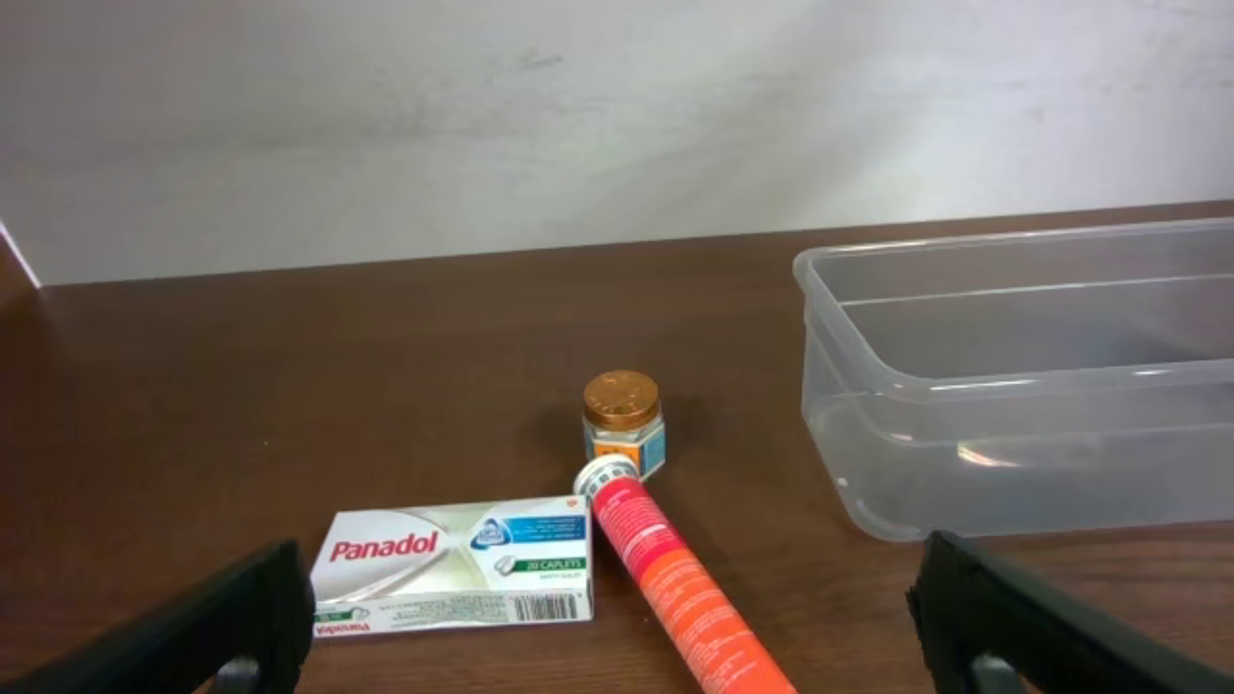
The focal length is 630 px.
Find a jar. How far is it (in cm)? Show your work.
Position in the image: (623, 415)
Edge pixels: (585, 424), (662, 424)
Apparent size = 662 - 585 = 77 px
Actual size ~ 4.0 cm
Distance = focal length * actual size / apparent size = 630 * 4.0 / 77 = 32.7 cm
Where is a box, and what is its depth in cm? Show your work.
Position in the image: (465, 565)
Edge pixels: (447, 506), (456, 625)
Apparent size = sqrt((456 - 447)**2 + (625 - 506)**2) = 119 px
Actual size ~ 5.2 cm
Distance = focal length * actual size / apparent size = 630 * 5.2 / 119 = 27.5 cm
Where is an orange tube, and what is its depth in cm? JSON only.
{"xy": [627, 504], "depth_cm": 28.6}
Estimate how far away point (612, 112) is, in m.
0.563
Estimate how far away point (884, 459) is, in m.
0.259
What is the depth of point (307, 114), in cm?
55.6
